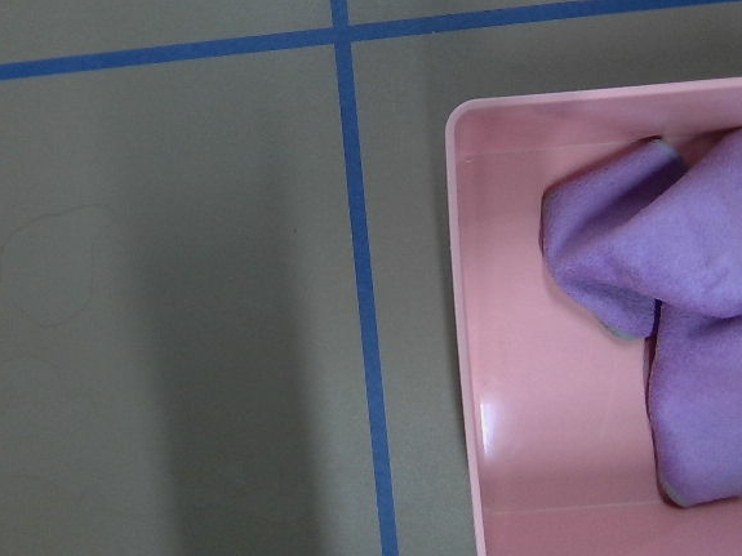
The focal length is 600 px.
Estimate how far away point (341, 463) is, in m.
0.37
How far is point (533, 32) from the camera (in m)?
0.36
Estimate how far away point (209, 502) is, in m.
0.37
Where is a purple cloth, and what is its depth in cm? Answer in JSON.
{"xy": [691, 311], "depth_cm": 32.3}
